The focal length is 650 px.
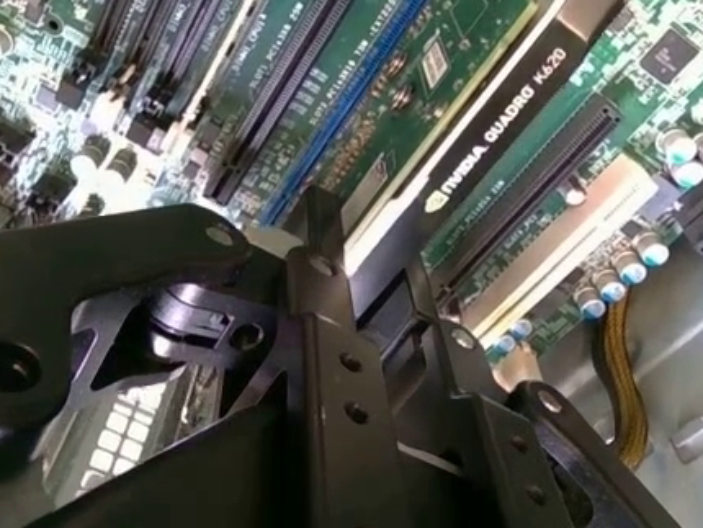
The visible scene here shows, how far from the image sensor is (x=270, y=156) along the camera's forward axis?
0.654 feet

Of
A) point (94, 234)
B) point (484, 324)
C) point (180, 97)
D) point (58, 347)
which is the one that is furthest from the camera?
point (484, 324)

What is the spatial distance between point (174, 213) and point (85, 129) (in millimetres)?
106

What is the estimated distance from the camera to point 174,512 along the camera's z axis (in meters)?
0.06

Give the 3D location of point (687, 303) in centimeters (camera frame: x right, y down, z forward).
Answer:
(10.7, 1.2, 20.9)

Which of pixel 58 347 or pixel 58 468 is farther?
pixel 58 468

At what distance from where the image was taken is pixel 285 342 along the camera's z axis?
9.9 centimetres

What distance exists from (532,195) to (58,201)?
15.0cm

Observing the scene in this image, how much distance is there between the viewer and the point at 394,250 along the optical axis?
0.450ft

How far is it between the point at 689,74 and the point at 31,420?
0.617 ft

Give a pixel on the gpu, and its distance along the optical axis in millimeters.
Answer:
[491, 121], 124 millimeters

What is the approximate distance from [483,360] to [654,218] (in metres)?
0.11

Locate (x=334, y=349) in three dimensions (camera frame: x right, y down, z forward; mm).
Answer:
(-3, 12, 92)

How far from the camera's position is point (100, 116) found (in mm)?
173

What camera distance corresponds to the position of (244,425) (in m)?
0.08

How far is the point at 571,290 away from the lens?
22.6cm

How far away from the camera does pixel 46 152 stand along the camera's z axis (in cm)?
20.0

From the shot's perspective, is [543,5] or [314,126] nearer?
[543,5]
